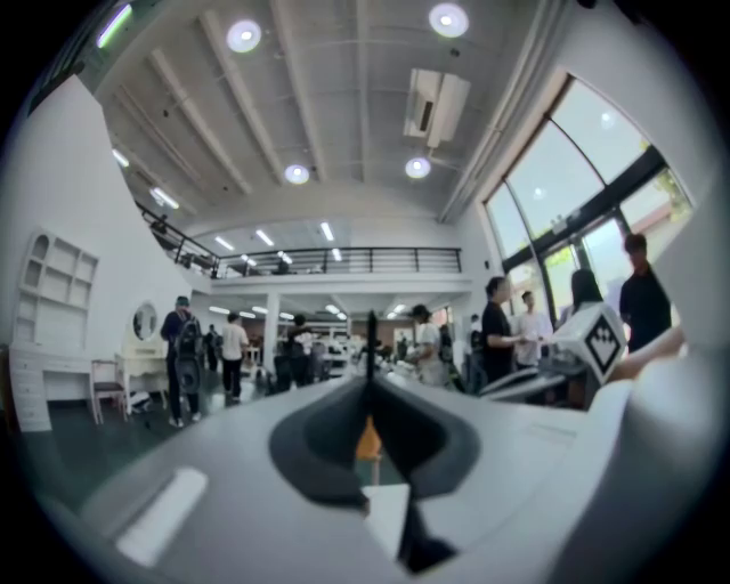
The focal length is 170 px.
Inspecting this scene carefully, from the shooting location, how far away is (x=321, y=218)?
4.971 meters

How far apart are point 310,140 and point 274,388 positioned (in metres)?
5.508

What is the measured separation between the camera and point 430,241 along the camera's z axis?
4.711 meters

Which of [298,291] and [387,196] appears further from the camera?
[387,196]

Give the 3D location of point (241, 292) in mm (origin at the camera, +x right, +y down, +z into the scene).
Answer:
(-3439, -4, 4182)

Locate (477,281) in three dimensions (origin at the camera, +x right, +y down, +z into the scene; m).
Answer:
(2.776, -0.286, 3.812)

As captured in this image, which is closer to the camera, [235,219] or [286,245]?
[235,219]

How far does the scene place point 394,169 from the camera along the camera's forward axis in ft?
14.654

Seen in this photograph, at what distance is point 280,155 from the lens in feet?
13.520

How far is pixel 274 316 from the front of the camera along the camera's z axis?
3998 mm

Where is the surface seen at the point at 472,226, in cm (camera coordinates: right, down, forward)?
(276.6, -170.7, 383.9)

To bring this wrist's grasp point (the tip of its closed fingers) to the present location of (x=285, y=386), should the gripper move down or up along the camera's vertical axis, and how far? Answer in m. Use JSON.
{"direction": "down", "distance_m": 1.195}

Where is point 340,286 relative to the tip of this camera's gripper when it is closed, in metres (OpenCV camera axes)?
(-0.599, -0.194, 3.984)

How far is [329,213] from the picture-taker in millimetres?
4907

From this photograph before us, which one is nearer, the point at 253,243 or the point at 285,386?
the point at 285,386

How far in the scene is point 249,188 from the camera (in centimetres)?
499.0

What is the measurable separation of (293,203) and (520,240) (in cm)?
621.5

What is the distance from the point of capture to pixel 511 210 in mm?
2821

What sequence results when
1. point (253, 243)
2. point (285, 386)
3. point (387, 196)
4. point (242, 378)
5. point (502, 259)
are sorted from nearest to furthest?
1. point (285, 386)
2. point (502, 259)
3. point (242, 378)
4. point (387, 196)
5. point (253, 243)

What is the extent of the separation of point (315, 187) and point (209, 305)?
228.35 inches

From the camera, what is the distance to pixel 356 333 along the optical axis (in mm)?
7693

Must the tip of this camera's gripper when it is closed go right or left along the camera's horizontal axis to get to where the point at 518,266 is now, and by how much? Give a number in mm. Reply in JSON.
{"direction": "right", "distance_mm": 3073}

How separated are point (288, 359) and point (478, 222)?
4.816 meters

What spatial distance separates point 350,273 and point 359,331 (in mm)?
4222

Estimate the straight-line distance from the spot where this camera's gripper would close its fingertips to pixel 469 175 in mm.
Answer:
4664

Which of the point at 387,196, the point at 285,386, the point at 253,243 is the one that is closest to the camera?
the point at 285,386

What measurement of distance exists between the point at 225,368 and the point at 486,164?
694.1 cm
